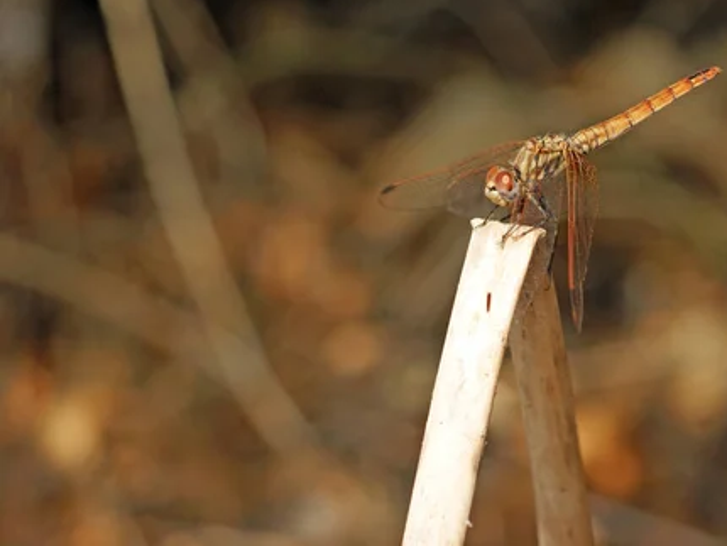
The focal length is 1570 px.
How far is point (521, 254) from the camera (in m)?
0.161
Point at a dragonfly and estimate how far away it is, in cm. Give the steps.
Location: (536, 181)
Opposite edges: (384, 205), (719, 70)
Apparent span = sqrt((719 - 384)^2 + (205 - 70)^2) = 361 px
Real span: about 4.5 cm
Distance from the camera = focal length * real span / apparent span = 1570 * 4.5 / 361 = 19.6 cm
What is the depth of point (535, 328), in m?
0.166
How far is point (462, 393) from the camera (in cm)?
15.7
